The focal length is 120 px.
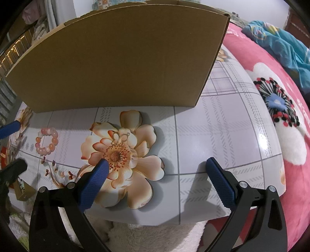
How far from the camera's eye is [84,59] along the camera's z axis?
72 mm

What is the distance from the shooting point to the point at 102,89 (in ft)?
0.360

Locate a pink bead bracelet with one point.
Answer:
(52, 146)

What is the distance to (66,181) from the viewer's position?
9.7cm

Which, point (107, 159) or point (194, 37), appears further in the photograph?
point (107, 159)

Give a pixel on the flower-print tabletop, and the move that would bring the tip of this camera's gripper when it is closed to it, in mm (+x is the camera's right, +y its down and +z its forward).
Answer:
[213, 135], offset (58, -27, -9)

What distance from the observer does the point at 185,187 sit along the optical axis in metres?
0.101

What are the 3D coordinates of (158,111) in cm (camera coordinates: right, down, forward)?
(0.0, -1.8, 13.8)

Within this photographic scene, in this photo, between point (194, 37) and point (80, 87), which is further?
point (80, 87)

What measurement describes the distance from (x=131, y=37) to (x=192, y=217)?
157mm

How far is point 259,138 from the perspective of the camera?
4.07 inches

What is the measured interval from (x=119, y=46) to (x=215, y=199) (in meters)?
0.154

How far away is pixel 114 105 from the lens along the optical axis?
139mm

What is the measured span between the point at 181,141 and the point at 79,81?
4.83 inches

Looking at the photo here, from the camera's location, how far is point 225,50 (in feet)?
0.642

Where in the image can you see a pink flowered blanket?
(291, 145)

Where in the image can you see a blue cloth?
(280,42)

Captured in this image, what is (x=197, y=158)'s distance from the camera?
11.2 centimetres

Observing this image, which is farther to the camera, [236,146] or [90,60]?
[236,146]

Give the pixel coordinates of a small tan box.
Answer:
[21,190]

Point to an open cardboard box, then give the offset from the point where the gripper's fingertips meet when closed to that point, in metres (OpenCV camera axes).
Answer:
[116, 67], offset (-0.037, -0.086, -0.043)

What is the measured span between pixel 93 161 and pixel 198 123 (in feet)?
0.407

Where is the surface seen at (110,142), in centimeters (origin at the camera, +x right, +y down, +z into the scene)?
(-5.2, 1.7, 12.1)
